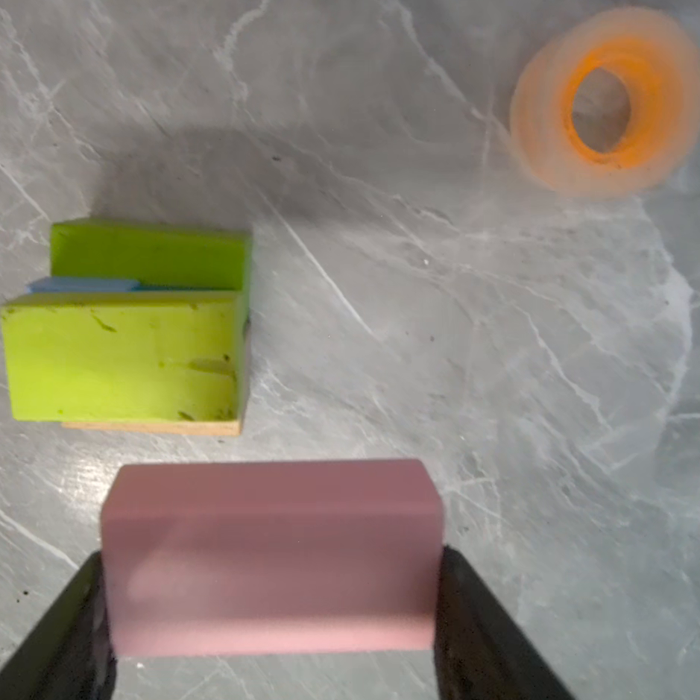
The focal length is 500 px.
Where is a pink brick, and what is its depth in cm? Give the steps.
Position in the image: (255, 557)
Edges: (103, 561), (440, 553)
Span in pixels = √((440 − 103)² + (561 − 553)²) = 337 px
Real span ≈ 5.9 cm
Depth = focal length × real span / span in pixels = 500 × 5.9 / 337 = 8.8 cm
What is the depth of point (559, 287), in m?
0.180
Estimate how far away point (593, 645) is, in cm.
20.6
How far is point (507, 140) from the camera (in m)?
0.173
